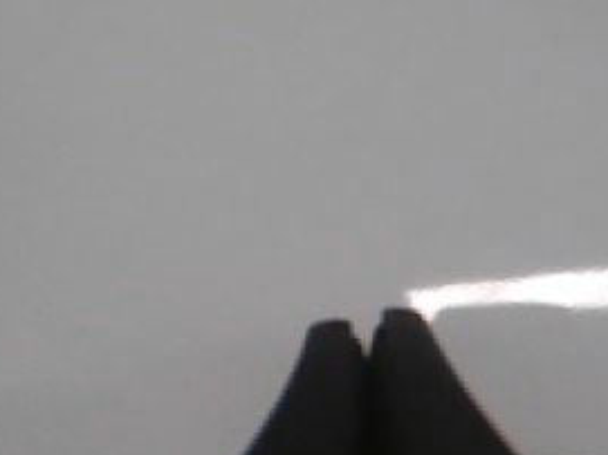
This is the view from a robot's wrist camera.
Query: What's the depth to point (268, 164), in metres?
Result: 0.276 m.
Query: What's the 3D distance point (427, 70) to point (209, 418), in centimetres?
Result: 10.0 cm.
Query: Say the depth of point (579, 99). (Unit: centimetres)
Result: 26.1 cm.
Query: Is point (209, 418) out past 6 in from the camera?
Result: Yep.
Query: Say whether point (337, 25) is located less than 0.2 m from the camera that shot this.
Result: Nope.
